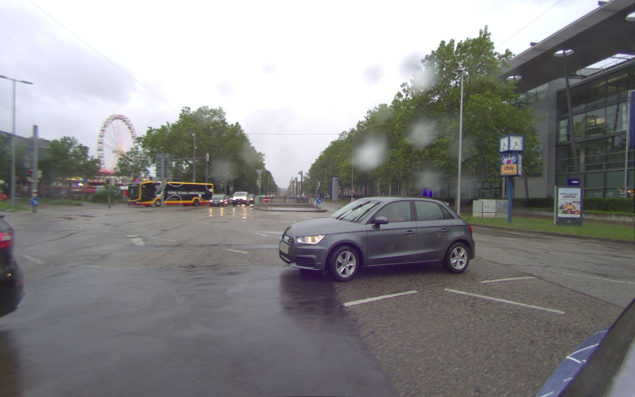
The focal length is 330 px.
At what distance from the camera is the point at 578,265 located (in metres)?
7.50

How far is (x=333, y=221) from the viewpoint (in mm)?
5706

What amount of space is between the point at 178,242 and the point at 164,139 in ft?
158

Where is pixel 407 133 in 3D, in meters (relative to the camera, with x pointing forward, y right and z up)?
(33.99, 9.73, 6.05)

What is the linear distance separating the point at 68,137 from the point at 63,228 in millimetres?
49229

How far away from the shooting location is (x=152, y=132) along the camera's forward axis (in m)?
56.1

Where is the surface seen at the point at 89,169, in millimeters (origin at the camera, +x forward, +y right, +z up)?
(53916, -36723, 3939)

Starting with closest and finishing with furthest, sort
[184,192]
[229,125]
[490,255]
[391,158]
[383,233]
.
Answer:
[383,233], [490,255], [391,158], [184,192], [229,125]

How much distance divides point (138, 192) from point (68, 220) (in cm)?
2472

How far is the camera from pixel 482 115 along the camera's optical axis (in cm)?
2979

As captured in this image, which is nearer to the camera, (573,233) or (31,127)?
(573,233)

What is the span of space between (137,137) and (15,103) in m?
28.3

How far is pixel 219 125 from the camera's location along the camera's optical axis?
60.0m

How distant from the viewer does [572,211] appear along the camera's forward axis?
1962 centimetres

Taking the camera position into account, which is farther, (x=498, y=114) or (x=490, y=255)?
(x=498, y=114)

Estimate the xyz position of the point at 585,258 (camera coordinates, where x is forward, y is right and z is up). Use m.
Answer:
(8.42, 6.97, -1.58)

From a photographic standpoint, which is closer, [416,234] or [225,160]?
[416,234]

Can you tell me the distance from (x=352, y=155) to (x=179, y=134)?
33.7 metres

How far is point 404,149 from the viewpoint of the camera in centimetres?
3215

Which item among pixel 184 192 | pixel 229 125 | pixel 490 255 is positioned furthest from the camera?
pixel 229 125

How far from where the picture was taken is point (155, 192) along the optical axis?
41773 mm

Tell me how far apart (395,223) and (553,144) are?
173ft

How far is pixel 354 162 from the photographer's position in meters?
60.3
